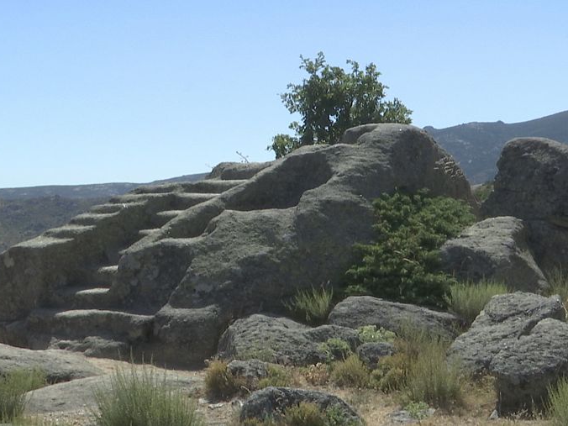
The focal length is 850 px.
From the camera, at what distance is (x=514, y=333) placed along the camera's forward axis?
7733mm

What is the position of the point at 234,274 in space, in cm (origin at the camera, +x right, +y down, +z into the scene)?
(-62, 77, 1064)

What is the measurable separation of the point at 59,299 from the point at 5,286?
107cm

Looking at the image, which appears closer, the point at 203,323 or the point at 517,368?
the point at 517,368

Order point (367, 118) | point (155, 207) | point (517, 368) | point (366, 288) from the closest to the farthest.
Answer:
point (517, 368)
point (366, 288)
point (155, 207)
point (367, 118)

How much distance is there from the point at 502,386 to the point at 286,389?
6.01 feet

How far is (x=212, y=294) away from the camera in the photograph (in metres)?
10.5

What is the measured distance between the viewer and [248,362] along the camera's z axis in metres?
7.84

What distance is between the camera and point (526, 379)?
678cm

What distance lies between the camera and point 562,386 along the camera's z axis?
20.7ft

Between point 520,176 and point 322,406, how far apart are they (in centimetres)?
757

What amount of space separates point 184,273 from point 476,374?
15.4ft

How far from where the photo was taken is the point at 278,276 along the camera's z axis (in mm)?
10730

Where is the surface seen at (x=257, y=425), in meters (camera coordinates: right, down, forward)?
(-0.19, 1.55, 6.18)

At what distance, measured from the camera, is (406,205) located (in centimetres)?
1195

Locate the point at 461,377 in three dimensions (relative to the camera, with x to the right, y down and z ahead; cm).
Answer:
(155, 143, 733)

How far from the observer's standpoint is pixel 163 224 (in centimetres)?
1324

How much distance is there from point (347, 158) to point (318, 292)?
2.73m

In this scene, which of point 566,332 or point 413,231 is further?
point 413,231

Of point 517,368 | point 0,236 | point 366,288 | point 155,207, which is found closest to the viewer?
point 517,368

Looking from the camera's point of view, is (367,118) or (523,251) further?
(367,118)

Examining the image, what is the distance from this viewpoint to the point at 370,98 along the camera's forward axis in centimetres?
2929

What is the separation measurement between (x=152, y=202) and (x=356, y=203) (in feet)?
11.9
